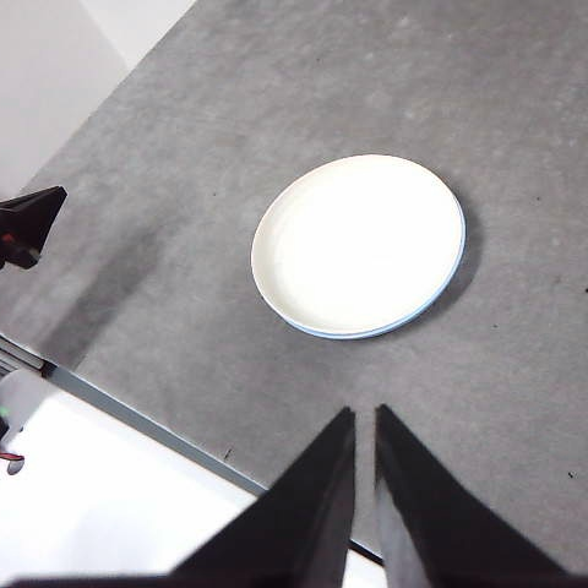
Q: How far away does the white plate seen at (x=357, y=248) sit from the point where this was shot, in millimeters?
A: 533 millimeters.
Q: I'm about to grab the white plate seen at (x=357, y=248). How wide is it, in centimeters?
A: 19.6 centimeters.
